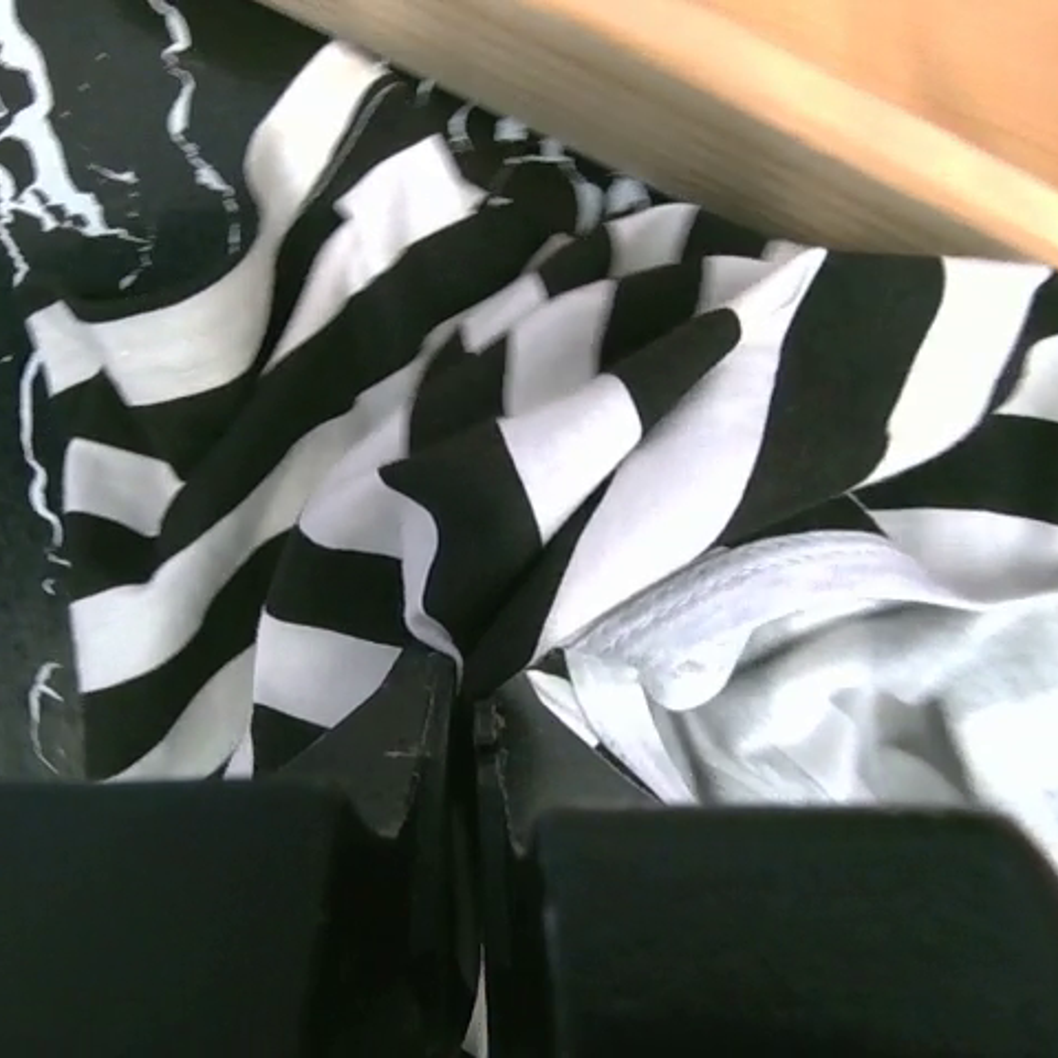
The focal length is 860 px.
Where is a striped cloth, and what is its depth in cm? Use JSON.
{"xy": [486, 386], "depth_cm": 17.6}
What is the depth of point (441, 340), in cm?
19.6
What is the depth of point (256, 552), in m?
0.18
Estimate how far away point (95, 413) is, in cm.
19.0
